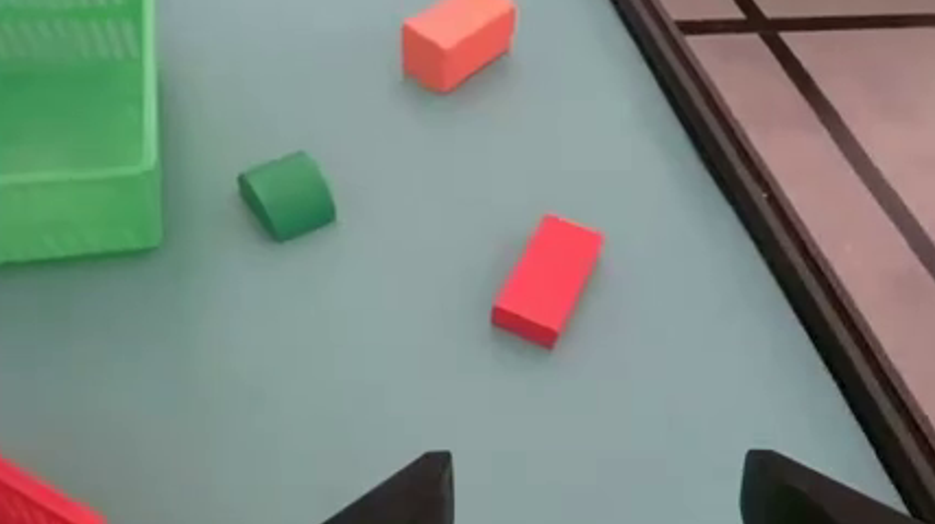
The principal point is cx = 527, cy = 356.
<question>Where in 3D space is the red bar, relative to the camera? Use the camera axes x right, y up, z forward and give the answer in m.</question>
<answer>(0.008, 0.033, 0.301)</answer>
